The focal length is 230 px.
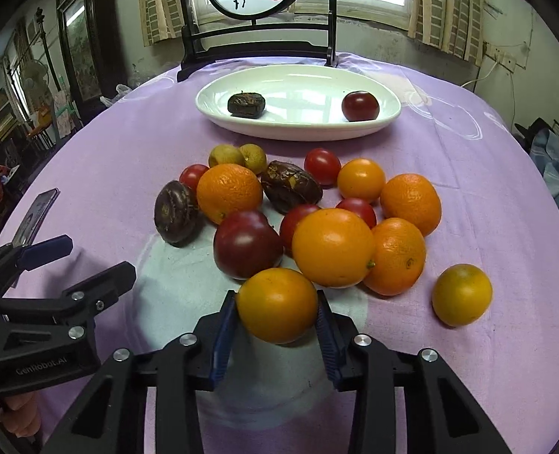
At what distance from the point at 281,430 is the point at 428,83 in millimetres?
599

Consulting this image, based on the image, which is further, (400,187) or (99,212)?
(99,212)

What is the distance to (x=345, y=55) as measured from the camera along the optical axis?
45.6 cm

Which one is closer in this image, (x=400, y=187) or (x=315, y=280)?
(x=315, y=280)

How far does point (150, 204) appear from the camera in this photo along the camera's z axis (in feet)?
0.590

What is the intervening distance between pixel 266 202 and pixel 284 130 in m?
0.064

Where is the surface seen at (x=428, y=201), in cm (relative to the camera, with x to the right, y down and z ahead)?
(9.2, -1.7, 12.1)

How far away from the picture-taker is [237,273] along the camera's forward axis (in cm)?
11.9

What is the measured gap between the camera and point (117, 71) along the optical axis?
0.965 metres

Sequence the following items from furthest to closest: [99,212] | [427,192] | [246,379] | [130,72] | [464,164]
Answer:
[130,72]
[464,164]
[99,212]
[427,192]
[246,379]

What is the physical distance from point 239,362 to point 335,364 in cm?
6.0

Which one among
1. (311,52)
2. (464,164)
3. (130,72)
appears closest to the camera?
(464,164)

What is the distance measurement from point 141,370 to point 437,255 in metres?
0.184

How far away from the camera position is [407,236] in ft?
0.354

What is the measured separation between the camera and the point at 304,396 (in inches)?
3.67

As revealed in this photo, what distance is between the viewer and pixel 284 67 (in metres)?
0.324

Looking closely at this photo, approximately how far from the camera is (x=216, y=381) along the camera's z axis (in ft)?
0.200

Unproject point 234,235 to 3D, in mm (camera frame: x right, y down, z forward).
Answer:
(-23, 4, 117)

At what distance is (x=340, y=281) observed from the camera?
0.097 m

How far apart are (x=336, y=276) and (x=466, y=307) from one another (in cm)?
8.1

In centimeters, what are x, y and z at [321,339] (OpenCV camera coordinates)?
(1.9, 5.0, 9.3)

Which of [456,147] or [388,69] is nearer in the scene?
[456,147]

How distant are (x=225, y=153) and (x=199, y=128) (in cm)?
13.3
